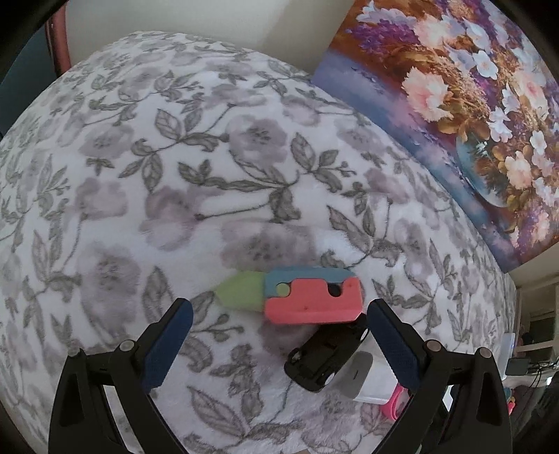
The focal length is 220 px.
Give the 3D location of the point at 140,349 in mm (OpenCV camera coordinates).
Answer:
(-52, 41, 61)

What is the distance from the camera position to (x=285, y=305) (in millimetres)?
135

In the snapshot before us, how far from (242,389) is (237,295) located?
0.073 m

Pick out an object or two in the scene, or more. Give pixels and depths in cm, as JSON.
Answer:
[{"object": "black toy car", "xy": [325, 359], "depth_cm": 12.3}, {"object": "toy knife", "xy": [297, 293], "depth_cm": 13.9}]

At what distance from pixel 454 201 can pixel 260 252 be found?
1.108 feet

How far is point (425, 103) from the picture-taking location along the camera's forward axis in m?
0.197

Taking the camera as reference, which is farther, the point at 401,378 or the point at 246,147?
the point at 246,147

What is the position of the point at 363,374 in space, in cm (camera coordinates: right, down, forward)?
(6.5, 10.3, 13.2)

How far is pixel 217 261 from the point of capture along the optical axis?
15.1 cm

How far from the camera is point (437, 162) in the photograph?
24.9cm

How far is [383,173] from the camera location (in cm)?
22.8

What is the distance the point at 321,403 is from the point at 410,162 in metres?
0.316

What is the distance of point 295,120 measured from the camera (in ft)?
0.711

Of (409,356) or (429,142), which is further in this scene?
(429,142)

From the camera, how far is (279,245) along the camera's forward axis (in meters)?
0.165

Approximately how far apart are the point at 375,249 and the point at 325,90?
0.239 metres

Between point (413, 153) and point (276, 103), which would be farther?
point (413, 153)

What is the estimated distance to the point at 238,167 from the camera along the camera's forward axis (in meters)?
0.180
